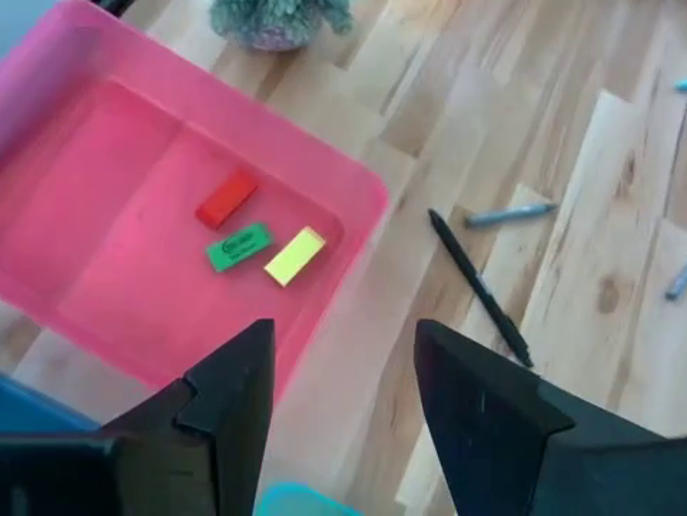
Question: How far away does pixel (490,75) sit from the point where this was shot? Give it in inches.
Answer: 17.6

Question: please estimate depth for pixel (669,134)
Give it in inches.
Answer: 18.8

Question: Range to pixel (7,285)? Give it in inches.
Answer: 11.6

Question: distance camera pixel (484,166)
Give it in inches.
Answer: 16.4

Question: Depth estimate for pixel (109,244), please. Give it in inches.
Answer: 12.7

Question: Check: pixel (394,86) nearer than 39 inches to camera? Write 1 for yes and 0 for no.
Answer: 1

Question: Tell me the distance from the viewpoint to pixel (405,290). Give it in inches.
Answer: 14.5

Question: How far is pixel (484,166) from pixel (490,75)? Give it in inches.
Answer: 3.9

